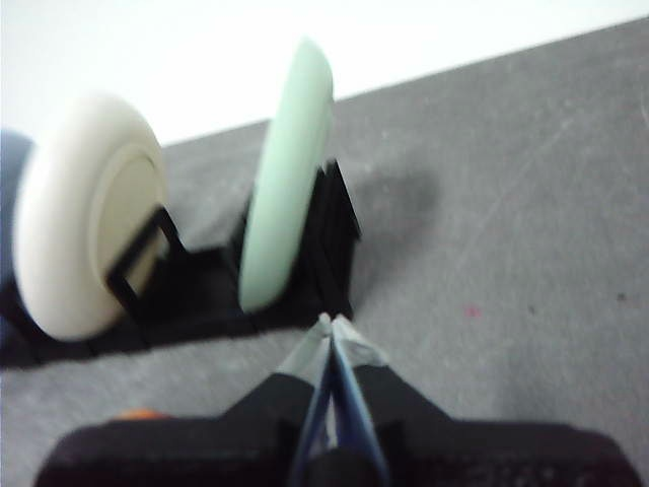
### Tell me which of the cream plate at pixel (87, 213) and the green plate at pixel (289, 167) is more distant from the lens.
the cream plate

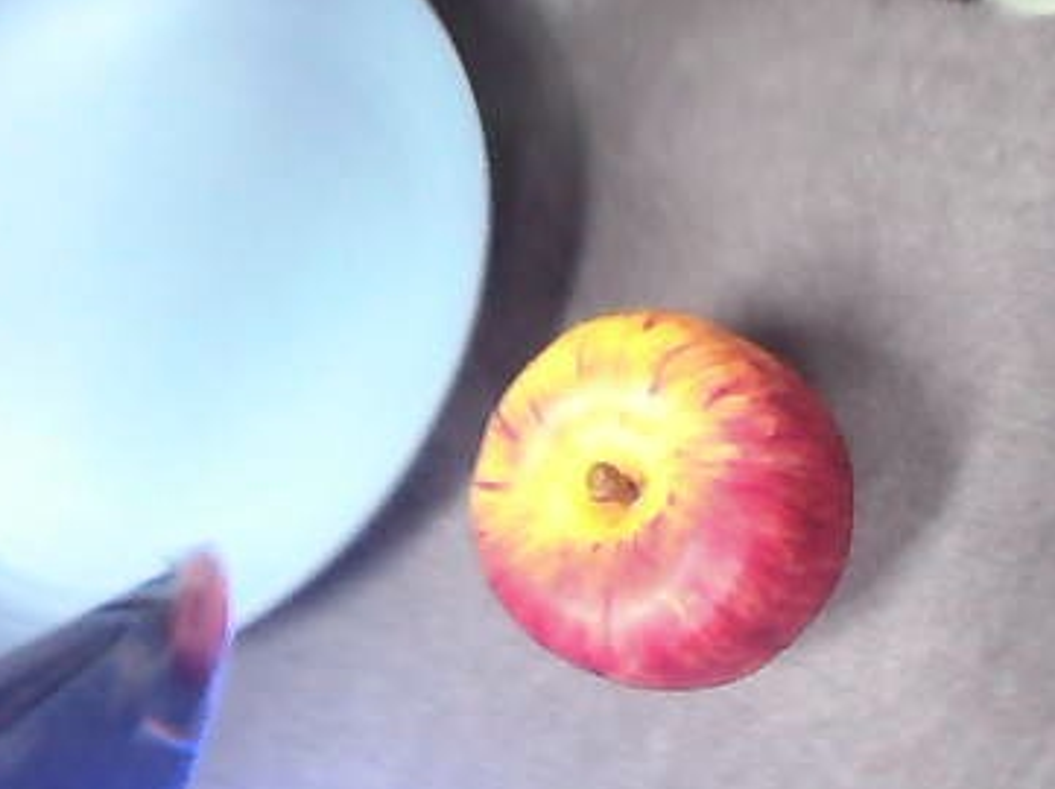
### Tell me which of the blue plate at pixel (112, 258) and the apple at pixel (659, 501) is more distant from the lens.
the blue plate

